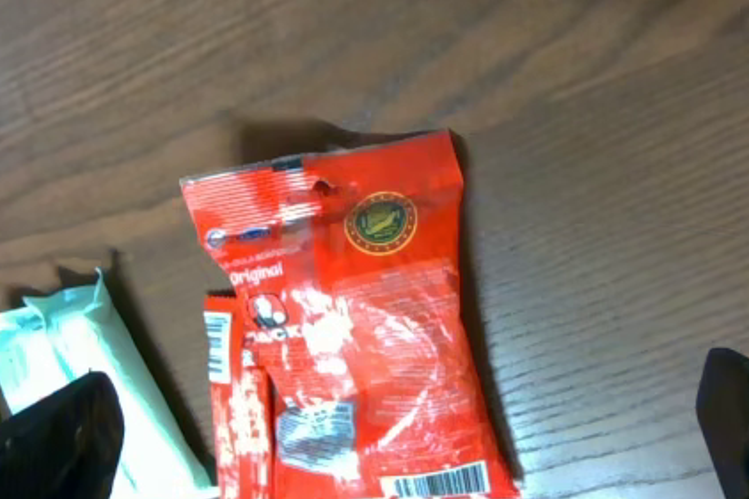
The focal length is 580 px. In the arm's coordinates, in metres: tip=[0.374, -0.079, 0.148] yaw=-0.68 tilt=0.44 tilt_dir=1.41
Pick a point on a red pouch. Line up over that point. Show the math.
Red pouch: at (240, 380)
Where the gripper would land: (479, 264)
Offset right in the image ≈ -0.109 m
Offset up in the image ≈ -0.059 m
Image right, in the arm's axes = (cos(yaw), sin(yaw)) = (cos(-0.68), sin(-0.68)) = (0.778, -0.629)
Image up, in the arm's axes = (-sin(yaw), cos(yaw)) = (0.629, 0.778)
Move = offset right × image right + offset up × image up = -0.109 × (0.778, -0.629) + (-0.059) × (0.629, 0.778) = (-0.122, 0.023) m
Goal = tip + move = (0.374, -0.079) + (-0.122, 0.023) = (0.252, -0.056) m
Length of the move = √((-0.122)² + 0.023²) = 0.124 m
Lined up before moving (within 0.02 m)? 0.124 ≥ 0.02, so no
